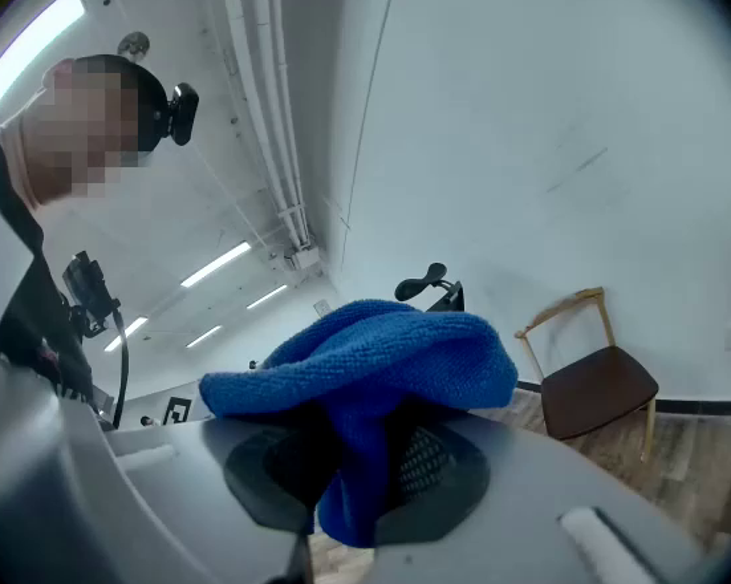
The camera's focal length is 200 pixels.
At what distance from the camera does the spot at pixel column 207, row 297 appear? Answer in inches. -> 156.2 inches
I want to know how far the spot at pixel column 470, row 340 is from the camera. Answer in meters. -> 0.080 meters
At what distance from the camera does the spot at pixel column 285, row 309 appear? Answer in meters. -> 5.383 meters
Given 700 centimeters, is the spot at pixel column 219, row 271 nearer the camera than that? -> yep
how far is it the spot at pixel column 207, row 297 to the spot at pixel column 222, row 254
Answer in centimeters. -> 233.9 centimeters
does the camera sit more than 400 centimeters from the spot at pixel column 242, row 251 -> nope
